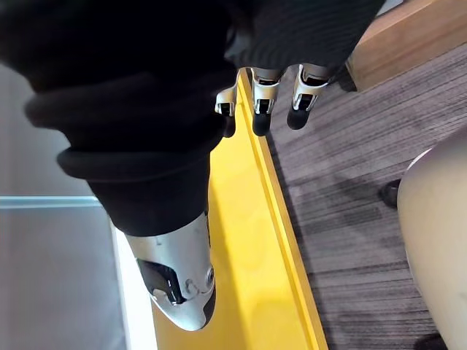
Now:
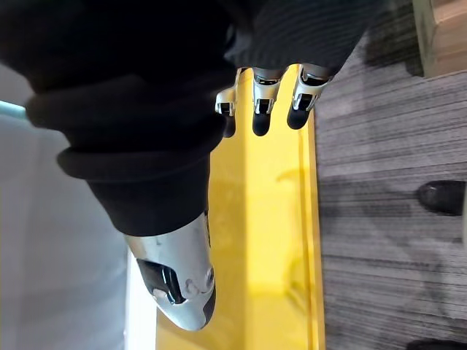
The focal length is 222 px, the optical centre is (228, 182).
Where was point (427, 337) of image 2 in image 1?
[430, 334]
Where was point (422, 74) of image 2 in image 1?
[355, 89]
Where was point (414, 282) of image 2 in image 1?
[403, 281]
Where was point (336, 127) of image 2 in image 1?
[294, 148]
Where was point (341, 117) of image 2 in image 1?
[296, 139]
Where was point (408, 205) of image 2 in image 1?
[376, 208]
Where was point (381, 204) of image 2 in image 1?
[353, 212]
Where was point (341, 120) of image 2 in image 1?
[298, 142]
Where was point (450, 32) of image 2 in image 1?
[365, 54]
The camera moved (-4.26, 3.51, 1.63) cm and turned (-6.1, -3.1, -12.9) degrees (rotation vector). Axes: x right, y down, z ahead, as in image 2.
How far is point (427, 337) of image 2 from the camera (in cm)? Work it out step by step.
Same point in image 1: (430, 334)
Lens distortion: too large to triangulate
Depth ≈ 46.9 cm
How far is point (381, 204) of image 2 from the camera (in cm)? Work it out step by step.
Same point in image 1: (353, 212)
Lens distortion: small
Corrected for the turn = (353, 212) rotated by (6.1, 3.1, 12.9) degrees = (360, 218)
Parallax in x = 360 − 381 = -21 px
Pixels from centre = 360 − 228 = 132 px
Depth = (focal length × move right − pixels from centre × move ahead) / parallax = (222 × (-4.26) − 132 × 1.63) / (-21) = (-945.72 − 215.16) / (-21) = -1160.88 / (-21) = 55.3 cm
